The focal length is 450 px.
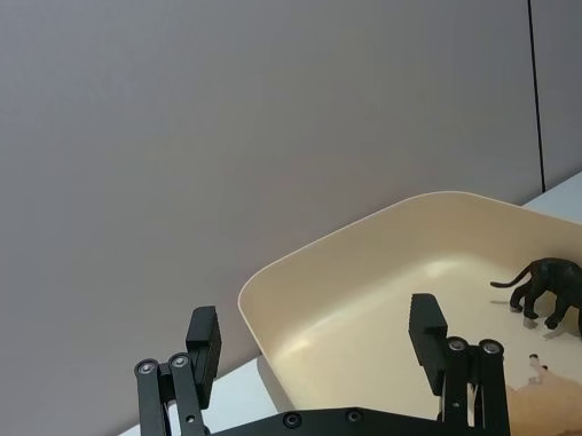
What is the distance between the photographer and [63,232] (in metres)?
0.33

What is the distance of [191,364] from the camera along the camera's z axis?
0.16 meters

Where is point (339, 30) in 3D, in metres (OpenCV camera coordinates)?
(0.041, -0.160, 0.384)

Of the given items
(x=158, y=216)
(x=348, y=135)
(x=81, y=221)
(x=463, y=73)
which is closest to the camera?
(x=81, y=221)

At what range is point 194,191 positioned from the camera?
0.36 m

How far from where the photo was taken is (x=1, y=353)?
329 mm

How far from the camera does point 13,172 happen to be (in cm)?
30.4

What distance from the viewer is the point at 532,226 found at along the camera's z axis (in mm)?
371

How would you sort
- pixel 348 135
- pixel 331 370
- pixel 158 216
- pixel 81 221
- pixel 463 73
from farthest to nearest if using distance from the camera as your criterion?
pixel 463 73
pixel 348 135
pixel 331 370
pixel 158 216
pixel 81 221

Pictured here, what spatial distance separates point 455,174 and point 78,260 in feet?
1.23

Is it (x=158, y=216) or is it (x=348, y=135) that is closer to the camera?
(x=158, y=216)

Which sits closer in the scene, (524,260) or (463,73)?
(524,260)

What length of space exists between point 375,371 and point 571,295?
0.522 feet

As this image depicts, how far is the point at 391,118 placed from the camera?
43.0 cm

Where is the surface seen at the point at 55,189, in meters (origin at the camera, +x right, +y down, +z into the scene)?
(-0.167, -0.020, 0.319)

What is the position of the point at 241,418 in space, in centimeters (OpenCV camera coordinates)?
(-4.1, 16.6, 37.1)

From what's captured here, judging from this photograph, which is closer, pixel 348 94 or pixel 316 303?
pixel 348 94

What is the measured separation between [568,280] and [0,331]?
42.1 cm

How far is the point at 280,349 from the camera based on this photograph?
1.345 ft

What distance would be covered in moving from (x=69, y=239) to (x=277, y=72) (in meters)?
0.21

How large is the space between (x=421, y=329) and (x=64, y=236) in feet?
0.88

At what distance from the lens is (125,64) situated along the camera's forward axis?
0.32 meters

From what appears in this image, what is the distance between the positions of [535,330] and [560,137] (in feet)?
0.98
